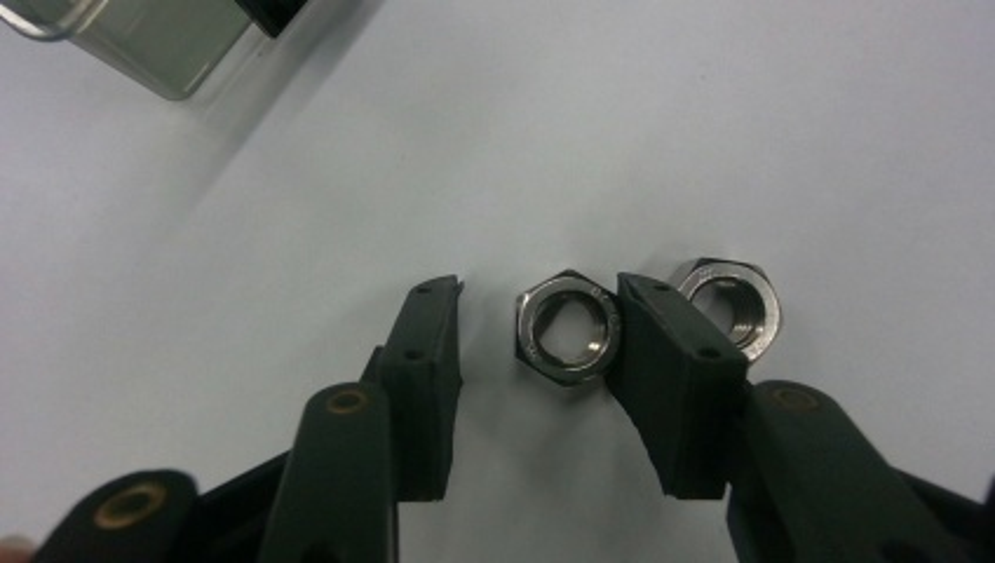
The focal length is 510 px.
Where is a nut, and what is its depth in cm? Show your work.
Location: (569, 287)
Edge pixels: (569, 270), (569, 385)
Span in pixels = 385 − 270 = 115 px
Real span ≈ 2.0 cm
Distance = focal length × real span ÷ span in pixels = 510 × 2.0 ÷ 115 = 8.9 cm
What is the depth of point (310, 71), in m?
0.114
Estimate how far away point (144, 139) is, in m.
0.114
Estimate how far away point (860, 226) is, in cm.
10.9
